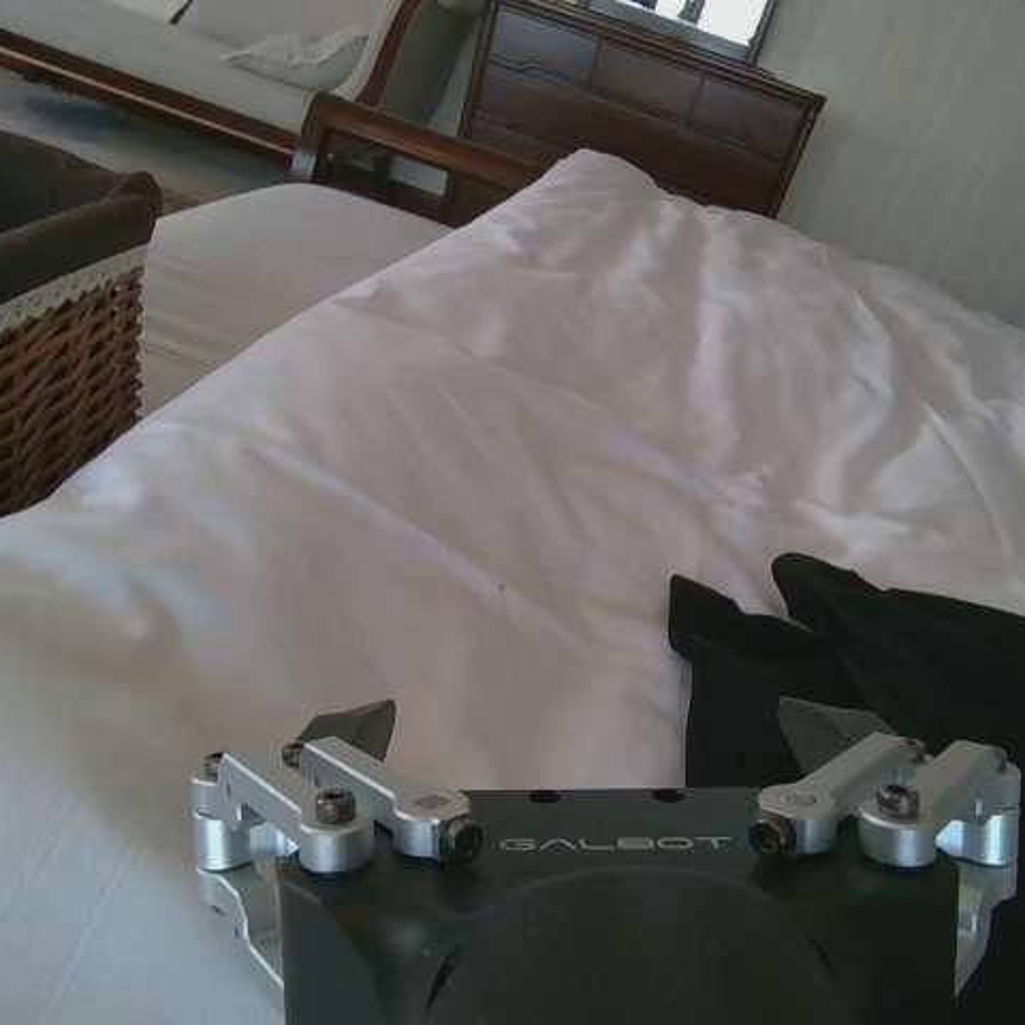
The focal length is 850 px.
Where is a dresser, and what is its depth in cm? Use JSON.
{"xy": [571, 80], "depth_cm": 279.4}
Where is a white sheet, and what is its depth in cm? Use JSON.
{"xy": [434, 502], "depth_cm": 34.4}
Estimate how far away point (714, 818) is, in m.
0.138
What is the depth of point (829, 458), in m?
0.602
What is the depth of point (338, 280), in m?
1.109
